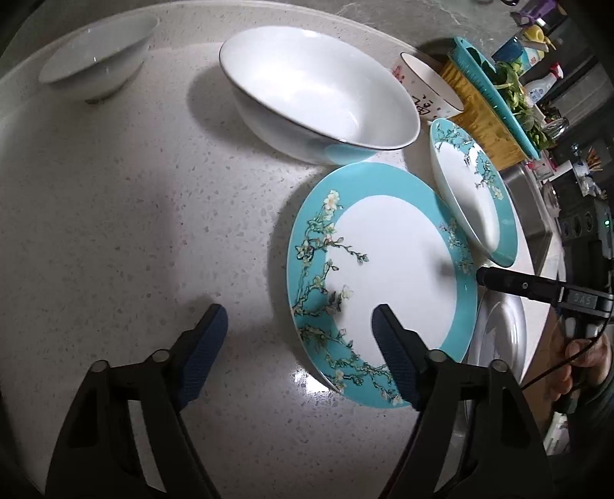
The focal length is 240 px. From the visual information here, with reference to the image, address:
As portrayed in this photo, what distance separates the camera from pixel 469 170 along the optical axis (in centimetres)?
32.3

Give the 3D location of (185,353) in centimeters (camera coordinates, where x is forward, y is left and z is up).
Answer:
(7.4, 4.3, -3.9)

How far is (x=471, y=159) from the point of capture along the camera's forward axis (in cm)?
32.3

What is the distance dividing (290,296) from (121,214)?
0.131m

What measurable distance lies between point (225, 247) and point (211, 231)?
1.5 cm

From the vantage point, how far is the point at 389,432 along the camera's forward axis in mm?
149

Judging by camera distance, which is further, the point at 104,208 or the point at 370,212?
the point at 370,212

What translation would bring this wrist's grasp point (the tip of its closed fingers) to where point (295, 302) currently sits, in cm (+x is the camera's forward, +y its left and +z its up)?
(1.5, 0.3, 0.1)

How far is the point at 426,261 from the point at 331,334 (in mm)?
125

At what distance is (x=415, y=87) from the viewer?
24.9 cm

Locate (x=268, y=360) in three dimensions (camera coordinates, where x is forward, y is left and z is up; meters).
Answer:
(0.139, 0.021, -0.072)

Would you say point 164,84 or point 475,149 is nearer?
point 164,84

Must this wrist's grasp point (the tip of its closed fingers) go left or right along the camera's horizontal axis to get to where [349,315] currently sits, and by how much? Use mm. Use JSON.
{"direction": "right", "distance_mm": 35}

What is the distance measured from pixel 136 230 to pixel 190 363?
0.346 ft

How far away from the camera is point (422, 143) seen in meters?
0.276

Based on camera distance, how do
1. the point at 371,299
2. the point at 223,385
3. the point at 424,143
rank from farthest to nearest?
1. the point at 424,143
2. the point at 371,299
3. the point at 223,385

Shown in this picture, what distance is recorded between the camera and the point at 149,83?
0.526 ft

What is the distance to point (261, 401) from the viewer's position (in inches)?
5.08

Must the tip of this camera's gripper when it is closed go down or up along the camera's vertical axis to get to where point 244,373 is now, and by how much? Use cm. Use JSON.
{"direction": "down", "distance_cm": 4.4}

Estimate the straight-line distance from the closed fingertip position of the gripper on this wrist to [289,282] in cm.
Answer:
2.2

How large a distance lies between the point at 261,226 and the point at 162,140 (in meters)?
0.111

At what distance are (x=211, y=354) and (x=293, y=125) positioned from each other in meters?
0.131

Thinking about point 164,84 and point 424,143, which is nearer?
point 164,84

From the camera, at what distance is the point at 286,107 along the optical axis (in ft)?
0.668

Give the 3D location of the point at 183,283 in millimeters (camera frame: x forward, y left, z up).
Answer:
(133, 73, -22)

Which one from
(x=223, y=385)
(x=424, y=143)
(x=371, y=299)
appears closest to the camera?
(x=223, y=385)

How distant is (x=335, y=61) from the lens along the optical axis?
0.699 ft
